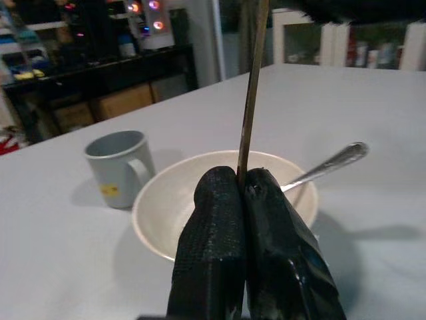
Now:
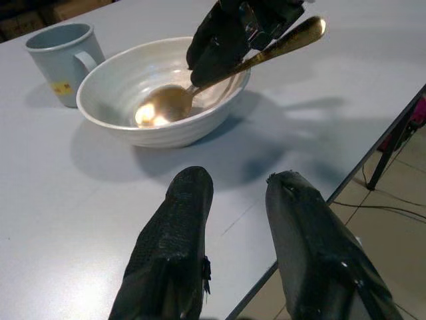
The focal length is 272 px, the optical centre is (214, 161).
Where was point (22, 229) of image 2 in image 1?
out of view
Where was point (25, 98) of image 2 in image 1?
[70, 195]
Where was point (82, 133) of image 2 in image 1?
[123, 242]
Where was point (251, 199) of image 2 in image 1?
out of view
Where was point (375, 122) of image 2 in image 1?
out of view
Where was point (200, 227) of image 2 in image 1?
on the gripper
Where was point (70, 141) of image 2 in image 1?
[110, 252]
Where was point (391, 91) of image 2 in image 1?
out of view
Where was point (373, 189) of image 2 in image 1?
out of view
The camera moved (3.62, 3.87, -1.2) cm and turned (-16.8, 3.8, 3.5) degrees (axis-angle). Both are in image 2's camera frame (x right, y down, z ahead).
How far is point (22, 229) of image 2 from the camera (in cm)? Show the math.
Same point in image 1: out of view, so can't triangulate
Depth ≈ 22.8 cm
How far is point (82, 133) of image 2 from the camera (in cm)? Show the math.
Same point in image 1: (123, 242)
Lens distortion: small
Without the rotation = (123, 242) rotated by (16.8, -3.8, -3.5) degrees = (110, 167)
Parallax in y = 167 - 133 = 34 px
Pixels from centre = 167 - 161 = 6 px
Depth = (focal length × move down - pixels from centre × move ahead) / parallax = (272 × 3.87 - 6 × (-1.2)) / 34 = (1052.64 - (-7.2)) / 34 = 1059.84 / 34 = 31.2 cm
